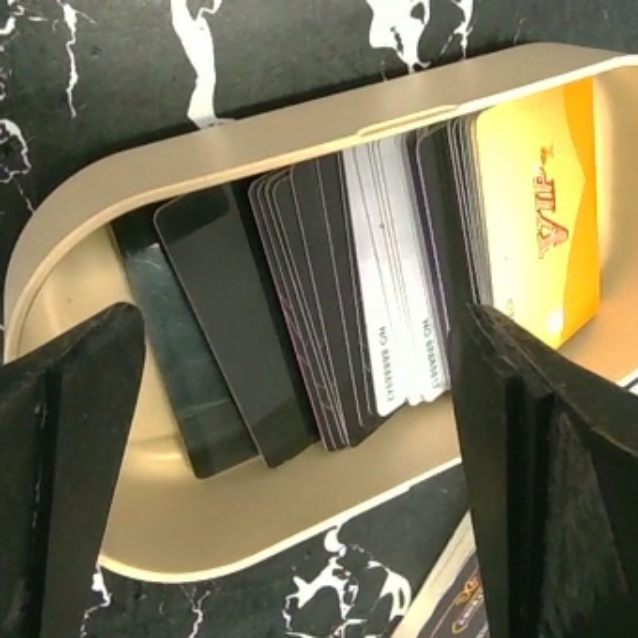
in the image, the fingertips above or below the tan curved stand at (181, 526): above
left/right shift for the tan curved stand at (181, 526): 3.2 centimetres left
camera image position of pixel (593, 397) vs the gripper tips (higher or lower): lower
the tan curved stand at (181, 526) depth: 18.8 centimetres
